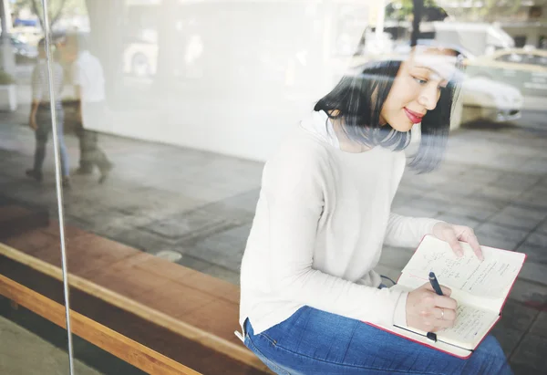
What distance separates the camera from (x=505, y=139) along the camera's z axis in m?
1.43

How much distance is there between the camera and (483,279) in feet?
3.81

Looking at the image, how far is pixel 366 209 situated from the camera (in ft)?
4.09

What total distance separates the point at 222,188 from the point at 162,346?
665 mm

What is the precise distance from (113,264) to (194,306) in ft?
2.25

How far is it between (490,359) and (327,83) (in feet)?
2.44

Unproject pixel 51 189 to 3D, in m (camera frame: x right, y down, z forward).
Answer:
(-1.40, 0.01, 3.31)

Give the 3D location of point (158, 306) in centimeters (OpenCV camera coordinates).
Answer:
(-43, 44, 195)

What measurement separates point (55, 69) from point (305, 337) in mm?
2121

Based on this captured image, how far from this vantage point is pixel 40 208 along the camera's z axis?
10.2 ft

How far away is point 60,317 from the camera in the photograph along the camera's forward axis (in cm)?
203

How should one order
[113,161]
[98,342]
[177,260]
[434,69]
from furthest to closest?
[113,161]
[177,260]
[98,342]
[434,69]

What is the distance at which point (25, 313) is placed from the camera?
2.35 m

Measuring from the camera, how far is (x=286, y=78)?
1.63 meters

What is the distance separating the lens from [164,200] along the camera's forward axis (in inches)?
110

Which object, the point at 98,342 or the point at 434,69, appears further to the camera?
the point at 98,342

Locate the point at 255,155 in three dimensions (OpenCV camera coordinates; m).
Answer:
(-0.05, -0.10, 1.60)

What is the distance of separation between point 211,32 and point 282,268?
1208 mm

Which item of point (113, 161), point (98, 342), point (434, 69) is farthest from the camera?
point (113, 161)

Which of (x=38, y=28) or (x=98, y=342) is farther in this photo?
(x=38, y=28)

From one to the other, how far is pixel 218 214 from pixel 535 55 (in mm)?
1385

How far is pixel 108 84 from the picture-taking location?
2.99 m

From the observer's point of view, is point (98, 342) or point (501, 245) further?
point (98, 342)
